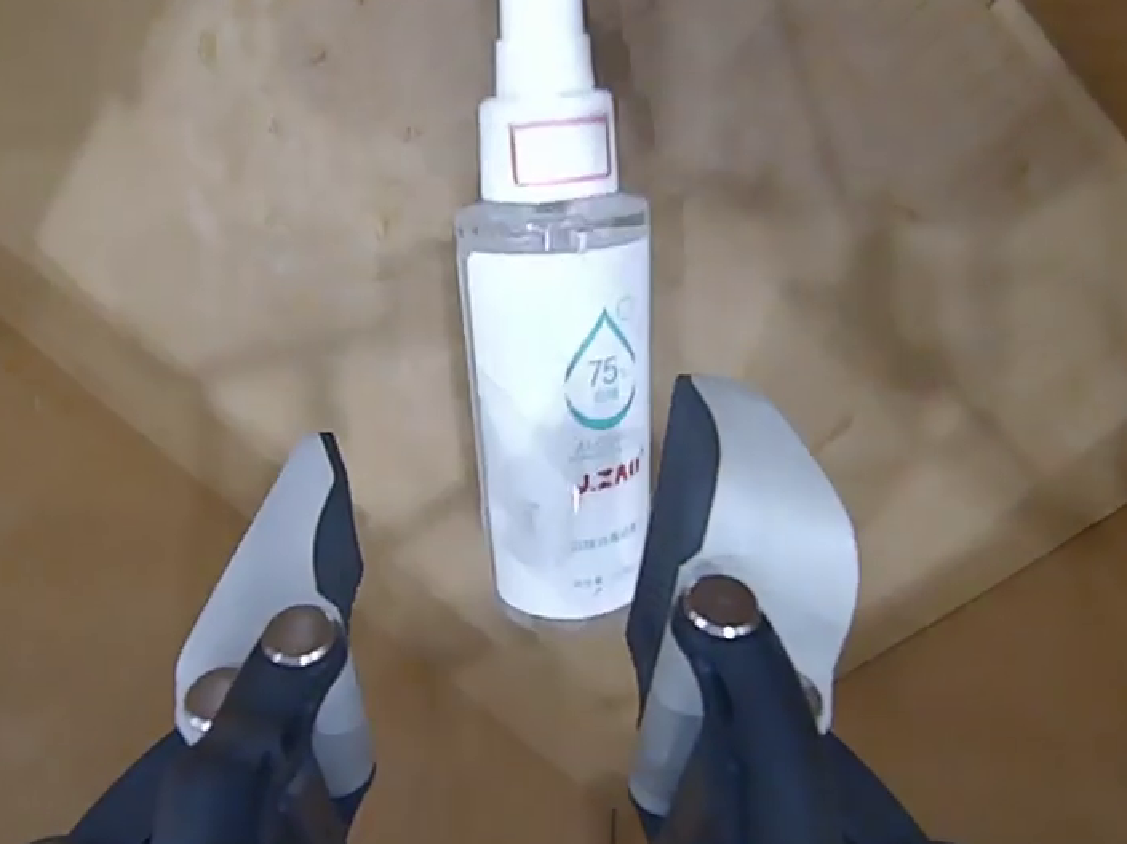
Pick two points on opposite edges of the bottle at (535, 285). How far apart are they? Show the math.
Actual size ≈ 3.8 cm
Opposite edges: (460, 287), (649, 283)
Size in pixels = √((649 − 460)² + (287 − 283)²) = 189 px
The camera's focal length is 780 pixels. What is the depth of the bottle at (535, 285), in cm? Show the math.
Depth = focal length × actual size / size in pixels = 780 × 3.8 / 189 = 15.7 cm
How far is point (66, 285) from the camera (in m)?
0.21
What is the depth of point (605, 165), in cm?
15.2
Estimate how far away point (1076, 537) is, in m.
0.19
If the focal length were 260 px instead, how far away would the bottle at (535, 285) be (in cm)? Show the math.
Depth = focal length × actual size / size in pixels = 260 × 3.8 / 189 = 5.2 cm
